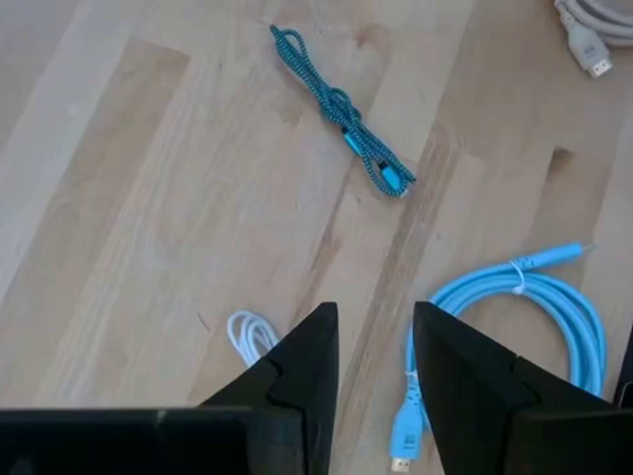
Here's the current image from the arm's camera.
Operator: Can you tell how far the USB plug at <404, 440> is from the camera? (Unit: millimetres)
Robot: Around 266 mm.
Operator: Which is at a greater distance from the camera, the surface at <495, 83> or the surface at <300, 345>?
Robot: The surface at <495, 83> is further away.
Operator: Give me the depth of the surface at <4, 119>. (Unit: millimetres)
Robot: The camera is 314 mm from the surface at <4, 119>.
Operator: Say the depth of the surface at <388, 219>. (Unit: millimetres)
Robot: I'd estimate 306 mm.
